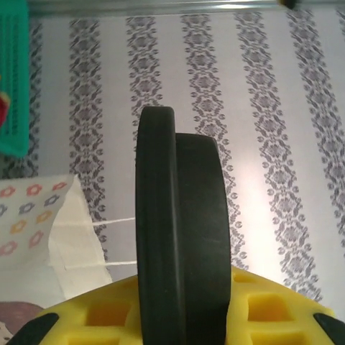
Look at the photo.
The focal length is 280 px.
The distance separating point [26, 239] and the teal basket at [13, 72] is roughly 46.8cm.
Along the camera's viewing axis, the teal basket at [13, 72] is 56.2cm out.
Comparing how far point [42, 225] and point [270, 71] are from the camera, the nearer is point [42, 225].
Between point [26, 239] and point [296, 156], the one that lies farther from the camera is point [296, 156].
